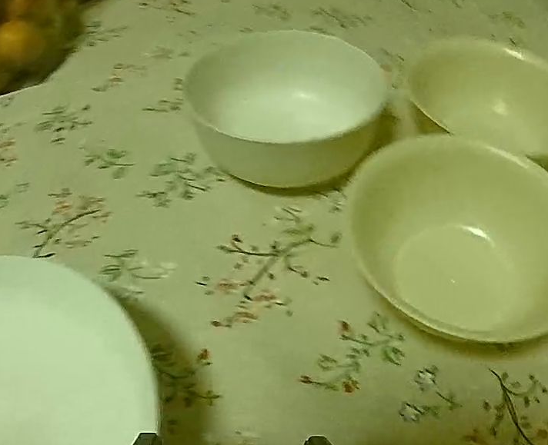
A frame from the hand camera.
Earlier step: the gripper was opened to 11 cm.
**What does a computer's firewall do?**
A firewall monitors network traffic and blocks connections that its rules don't allow.

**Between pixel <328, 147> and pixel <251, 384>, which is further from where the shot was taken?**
Pixel <328, 147>

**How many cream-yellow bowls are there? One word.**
Two

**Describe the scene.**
Empty bowls sit on a table covered with a floral tablecloth, two of them cream-yellow and one whiter. Part of a round white dish shows at the lower left, and some round orange things are blurred in the top left corner. The whole picture has a greenish-yellow tint.

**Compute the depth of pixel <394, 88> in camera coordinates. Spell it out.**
Thirty-eight centimetres

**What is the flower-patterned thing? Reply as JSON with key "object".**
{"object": "tablecloth"}

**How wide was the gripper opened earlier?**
The gripper was opened to 11 cm.

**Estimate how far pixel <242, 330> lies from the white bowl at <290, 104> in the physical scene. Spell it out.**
Sixteen centimetres

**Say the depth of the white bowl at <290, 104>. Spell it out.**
Thirty-six centimetres

